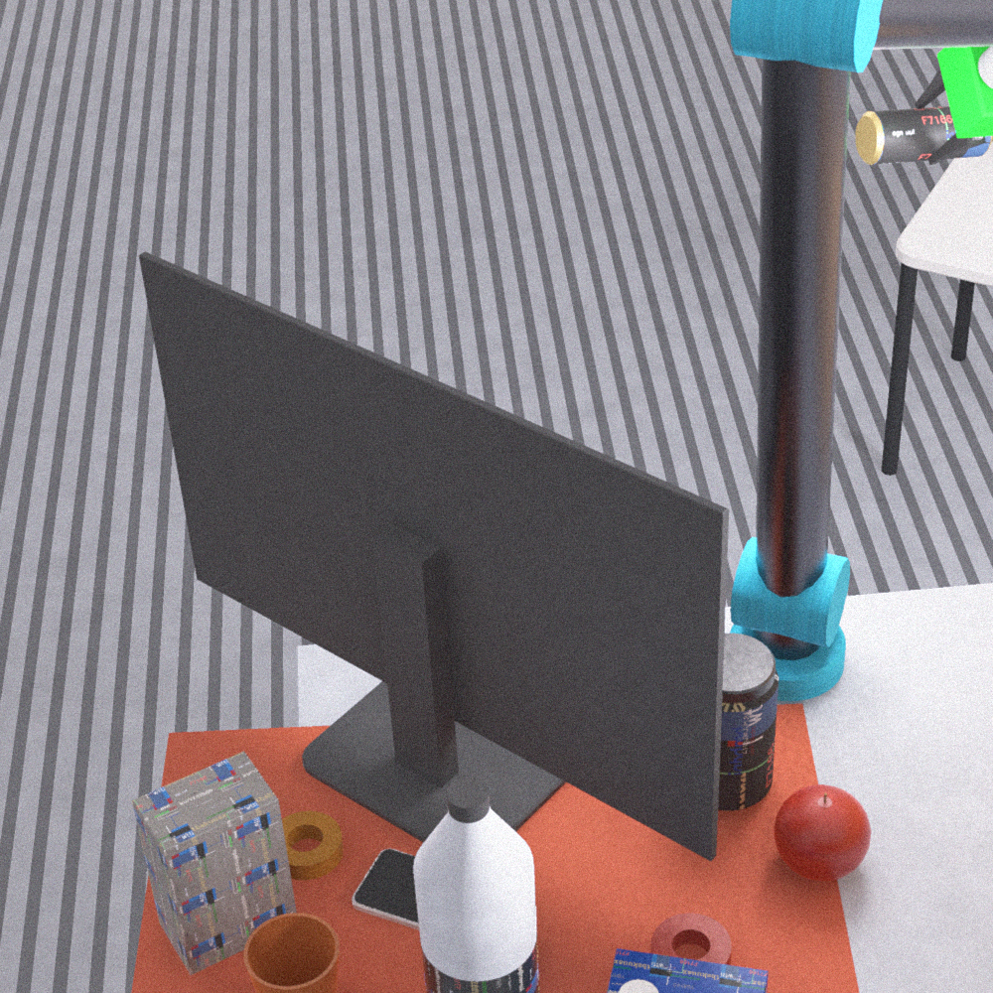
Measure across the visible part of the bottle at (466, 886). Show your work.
Actual span ≈ 8.6 cm
Opposite edges: (415, 889), (533, 883)
Apparent span = sqrt((533 - 415)^2 + (889 - 883)^2) = 118 px
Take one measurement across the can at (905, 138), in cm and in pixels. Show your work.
Actual span ≈ 5.1 cm
Opposite edges: (903, 110), (907, 161)
Apparent span = sqrt((907 - 903)^2 + (161 - 110)^2) = 51 px
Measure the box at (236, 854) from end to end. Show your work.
Actual span ≈ 12.2 cm
Opposite edges: (153, 891), (283, 834)
Apparent span = sqrt((283 - 153)^2 + (891 - 834)^2) = 142 px
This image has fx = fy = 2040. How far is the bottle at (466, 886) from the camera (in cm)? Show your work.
Depth = focal length * actual span / apparent span = 2040 * 8.6 / 118 = 148.7 cm
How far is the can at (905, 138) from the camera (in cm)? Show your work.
Depth = focal length * actual span / apparent span = 2040 * 5.1 / 51 = 204.0 cm
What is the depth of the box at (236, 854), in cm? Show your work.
Depth = focal length * actual span / apparent span = 2040 * 12.2 / 142 = 175.3 cm
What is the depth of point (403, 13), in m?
5.076
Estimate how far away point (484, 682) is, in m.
1.769
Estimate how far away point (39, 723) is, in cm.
318.3
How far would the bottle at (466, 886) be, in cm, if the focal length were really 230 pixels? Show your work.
Depth = focal length * actual span / apparent span = 230 * 8.6 / 118 = 16.8 cm
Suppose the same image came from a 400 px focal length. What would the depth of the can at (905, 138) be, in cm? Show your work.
Depth = focal length * actual span / apparent span = 400 * 5.1 / 51 = 40.0 cm
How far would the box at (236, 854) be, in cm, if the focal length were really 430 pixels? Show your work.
Depth = focal length * actual span / apparent span = 430 * 12.2 / 142 = 36.9 cm
